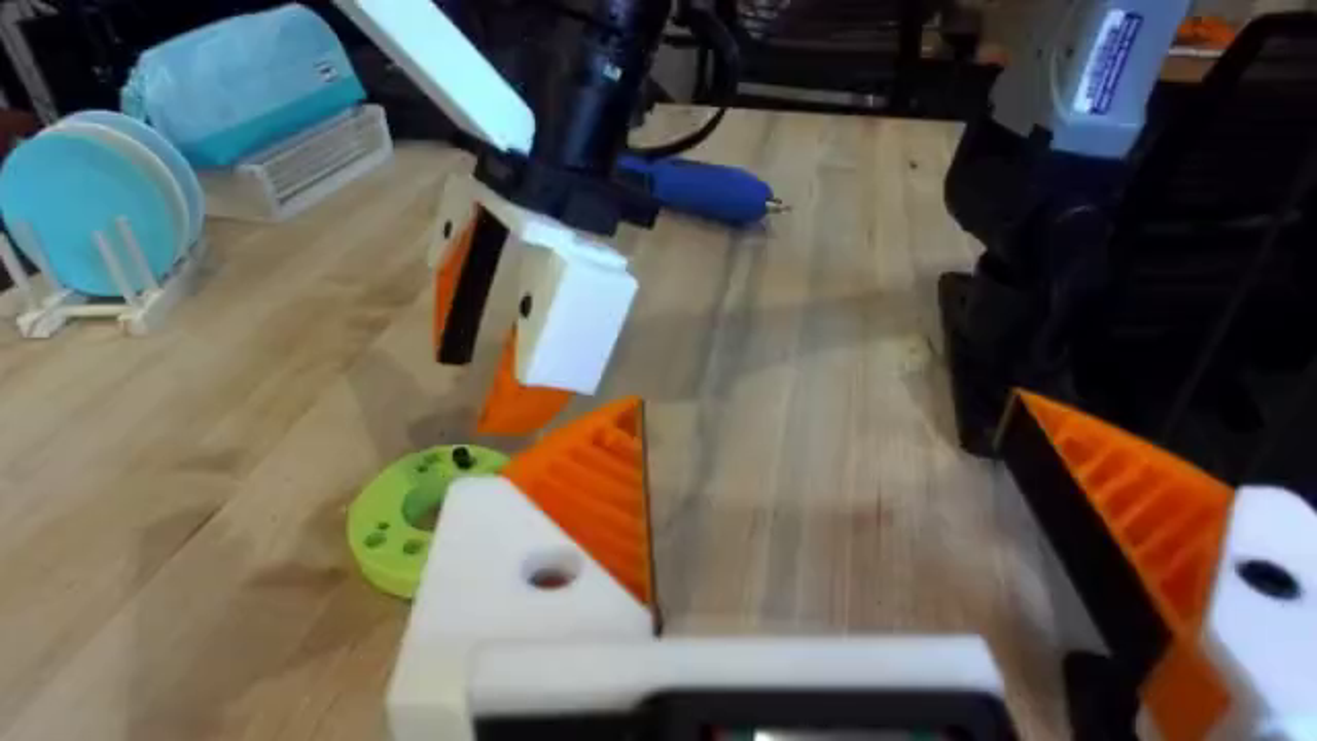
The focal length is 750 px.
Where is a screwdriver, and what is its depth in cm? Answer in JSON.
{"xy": [715, 192], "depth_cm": 63.8}
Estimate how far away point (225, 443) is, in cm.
43.1
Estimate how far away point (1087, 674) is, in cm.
30.7
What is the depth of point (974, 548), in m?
0.366
